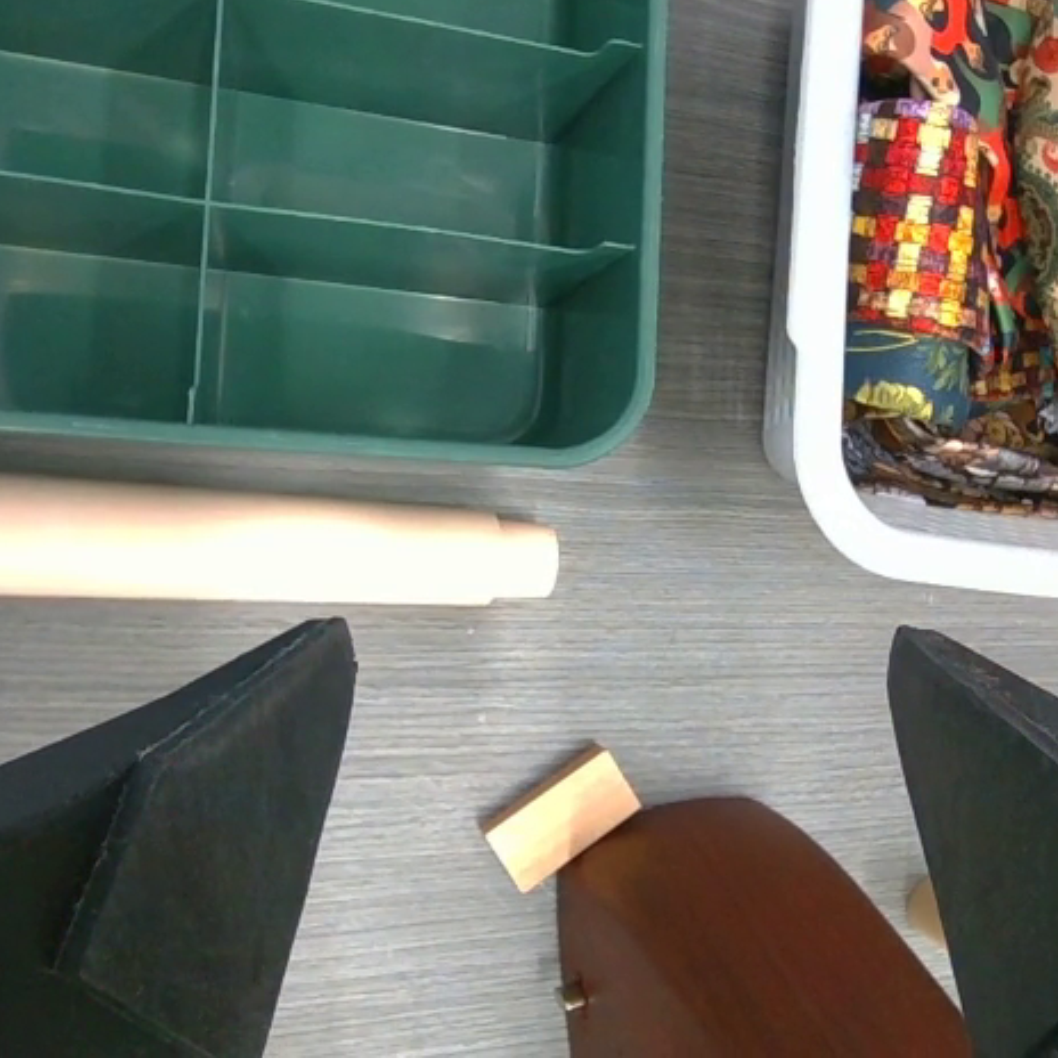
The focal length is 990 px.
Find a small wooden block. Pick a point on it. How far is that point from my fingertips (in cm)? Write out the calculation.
Where the fingertips would meet: at (613, 634), depth ≈ 14.9 cm
Small wooden block: at (564, 819), depth ≈ 33.4 cm
Ahead = object depth − fingertip depth = 33.4 − 14.9 = 18.5 cm
Right of the fingertips ≈ -2.1 cm
Down from the fingertips ≈ 8.6 cm
Straight-line distance = √(ahead² + right² + down²) = √(18.5² + (-2.1)² + 8.6²) = 20.5 cm
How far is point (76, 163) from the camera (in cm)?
30.1
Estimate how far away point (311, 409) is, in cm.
32.1
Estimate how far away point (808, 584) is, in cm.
38.2
